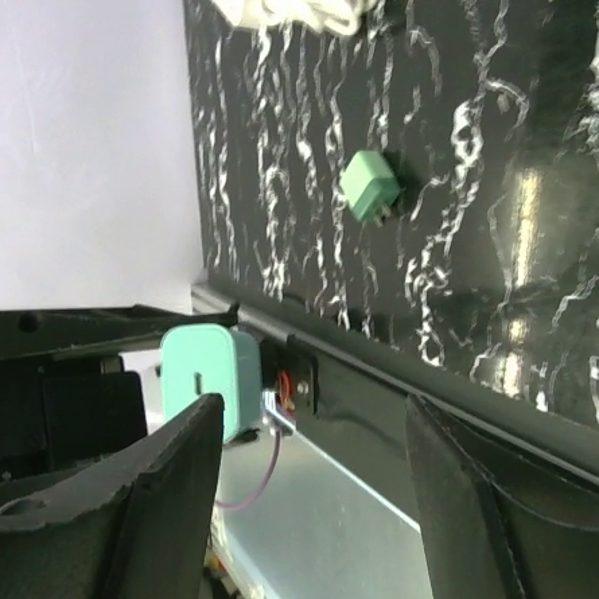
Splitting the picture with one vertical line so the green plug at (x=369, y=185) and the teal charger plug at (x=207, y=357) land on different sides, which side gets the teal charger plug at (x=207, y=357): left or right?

Left.

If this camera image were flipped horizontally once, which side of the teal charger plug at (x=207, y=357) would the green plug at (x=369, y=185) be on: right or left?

Left.

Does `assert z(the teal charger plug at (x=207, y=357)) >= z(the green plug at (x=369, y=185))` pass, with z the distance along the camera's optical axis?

No.

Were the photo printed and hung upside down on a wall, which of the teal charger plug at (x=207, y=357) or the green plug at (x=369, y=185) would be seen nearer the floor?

The green plug.

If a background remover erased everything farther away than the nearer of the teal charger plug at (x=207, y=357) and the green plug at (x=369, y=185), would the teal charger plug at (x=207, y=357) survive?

Yes.

